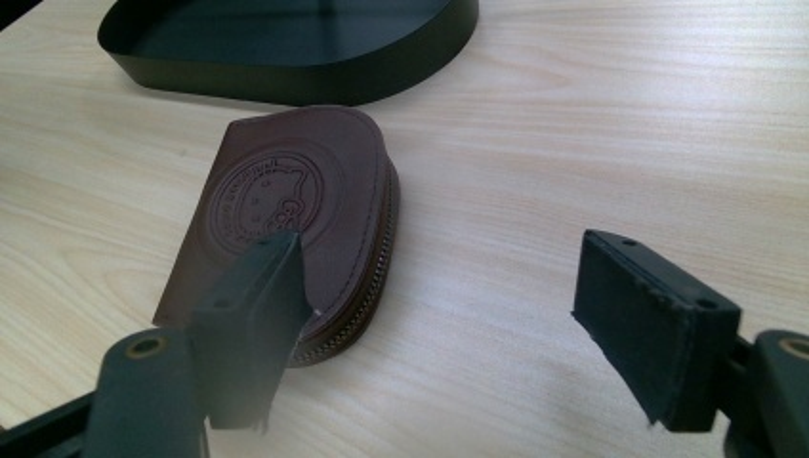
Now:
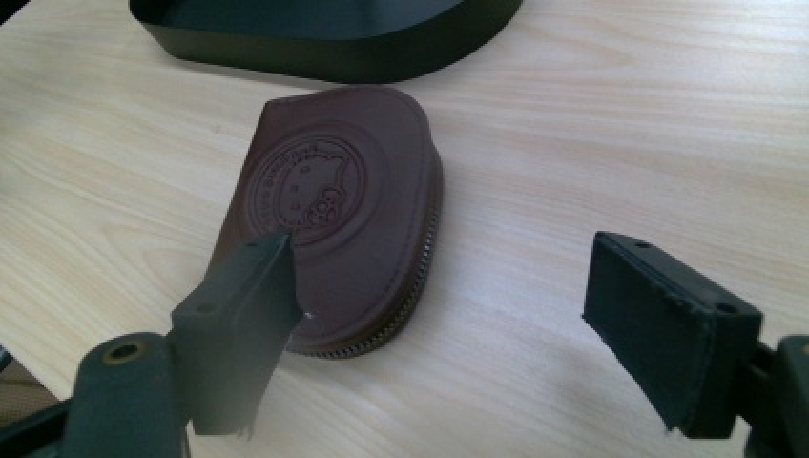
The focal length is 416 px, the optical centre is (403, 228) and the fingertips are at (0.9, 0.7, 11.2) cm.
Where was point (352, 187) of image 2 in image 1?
[310, 198]
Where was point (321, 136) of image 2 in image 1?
[282, 152]
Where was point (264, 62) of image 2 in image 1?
[228, 88]
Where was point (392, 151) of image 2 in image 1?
[348, 164]
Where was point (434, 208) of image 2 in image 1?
[389, 216]
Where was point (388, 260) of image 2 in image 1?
[344, 264]
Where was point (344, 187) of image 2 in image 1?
[303, 199]
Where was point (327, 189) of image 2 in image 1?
[286, 201]
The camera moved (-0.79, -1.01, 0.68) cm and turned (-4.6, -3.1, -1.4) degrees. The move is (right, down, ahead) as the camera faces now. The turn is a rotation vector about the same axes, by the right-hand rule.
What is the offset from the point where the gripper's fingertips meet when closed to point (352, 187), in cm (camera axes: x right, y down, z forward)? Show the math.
In image 1: (310, 198)
Lens distortion: small
Without the rotation = (310, 198) rotated by (4.6, 3.1, 1.4) degrees = (334, 163)
Shift in y = 163 - 187 = -24 px
Pixels from centre = 163 - 228 = -65 px
Depth = (focal length * move down - pixels from centre * move ahead) / shift = (416 * (-1.01) - (-65) * 0.68) / (-24) = (-420.16 - (-44.2)) / (-24) = -375.96 / (-24) = 15.7 cm
Right of the camera = (x - centre x) * depth / focal length = (352 - 403) * 15.7 / 416 = -1.9 cm
Down from the camera = (y - centre y) * depth / focal length = (187 - 228) * 15.7 / 416 = -1.5 cm
Offset = (right, down, depth) - fingertips = (-1.9, -1.5, 15.7) - (0.9, 0.7, 11.2) = (-2.8, -2.2, 4.5) cm
Between the fingers? no
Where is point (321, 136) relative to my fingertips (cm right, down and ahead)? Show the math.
In image 1: (282, 152)
Lens distortion: small
Without the rotation = (282, 152) rotated by (4.6, 3.1, 1.4) degrees = (306, 116)
Shift in y = 116 - 136 = -20 px
Pixels from centre = 116 - 228 = -112 px
Depth = (focal length * move down - pixels from centre * move ahead) / shift = (416 * (-1.01) - (-112) * 0.68) / (-20) = (-420.16 - (-76.16)) / (-20) = -344 / (-20) = 17.2 cm
Right of the camera = (x - centre x) * depth / focal length = (321 - 403) * 17.2 / 416 = -3.4 cm
Down from the camera = (y - centre y) * depth / focal length = (136 - 228) * 17.2 / 416 = -3.8 cm
Offset = (right, down, depth) - fingertips = (-3.4, -3.8, 17.2) - (0.9, 0.7, 11.2) = (-4.3, -4.5, 6.0) cm
Between the fingers? no
